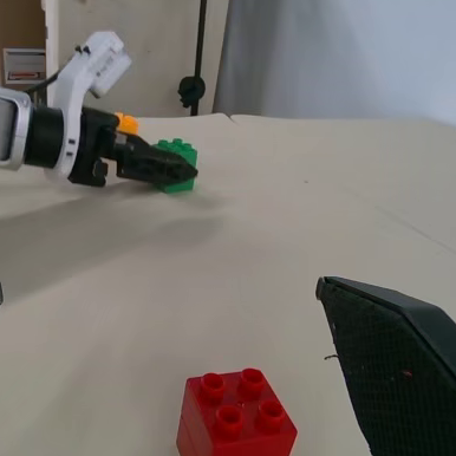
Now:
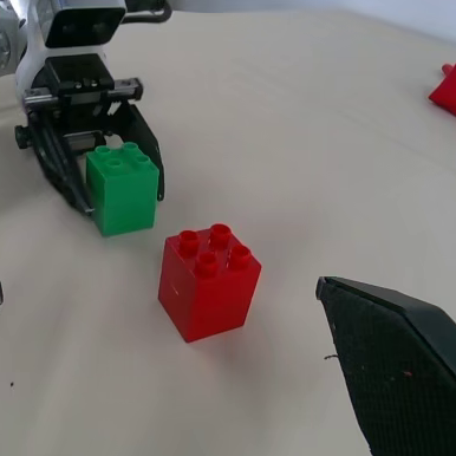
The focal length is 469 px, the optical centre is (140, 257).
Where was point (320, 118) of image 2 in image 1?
[398, 237]
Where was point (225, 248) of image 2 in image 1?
[255, 400]
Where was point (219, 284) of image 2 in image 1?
[240, 449]
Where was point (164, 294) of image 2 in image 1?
[182, 442]
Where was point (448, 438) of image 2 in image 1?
on the gripper
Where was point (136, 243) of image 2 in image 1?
[166, 368]
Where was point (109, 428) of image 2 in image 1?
out of view
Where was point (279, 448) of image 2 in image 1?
out of view
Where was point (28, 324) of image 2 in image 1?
[26, 453]
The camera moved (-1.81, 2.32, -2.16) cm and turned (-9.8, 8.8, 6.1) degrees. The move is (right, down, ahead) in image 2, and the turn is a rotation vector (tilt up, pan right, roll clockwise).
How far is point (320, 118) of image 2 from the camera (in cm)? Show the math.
Match in image 1: (398, 237)
Lens distortion: small
Corrected for the turn = (398, 237) rotated by (9.8, -8.8, -6.1) degrees = (309, 137)
Disparity in y = 137 - 118 = 19 px
Pixels from centre = 137 - 257 = -120 px
Depth = (focal length * move down - pixels from centre * move ahead) / disparity = (469 * 2.32 - (-120) * (-2.16)) / 19 = (1088.08 - 259.2) / 19 = 828.88 / 19 = 43.6 cm
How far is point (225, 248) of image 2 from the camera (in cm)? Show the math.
Match in image 1: (255, 400)
Lens distortion: small
Corrected for the turn = (255, 400) rotated by (9.8, -8.8, -6.1) degrees = (188, 305)
Disparity in y = 305 - 248 = 57 px
Pixels from centre = 305 - 257 = 48 px
Depth = (focal length * move down - pixels from centre * move ahead) / disparity = (469 * 2.32 - 48 * (-2.16)) / 57 = (1088.08 - (-103.68)) / 57 = 1191.76 / 57 = 20.9 cm
